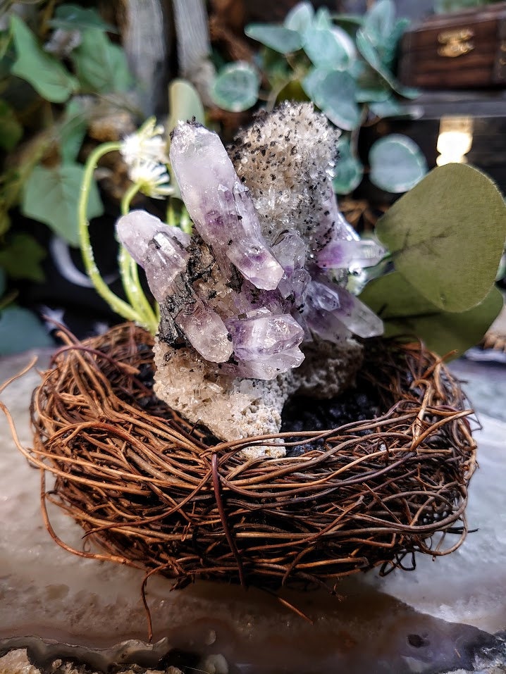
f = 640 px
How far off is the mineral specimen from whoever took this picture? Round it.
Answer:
13 cm
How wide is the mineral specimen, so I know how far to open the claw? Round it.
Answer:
5 cm
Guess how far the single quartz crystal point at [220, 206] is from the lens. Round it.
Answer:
13 cm
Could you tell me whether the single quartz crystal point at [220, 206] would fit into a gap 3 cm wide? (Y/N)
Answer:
Y
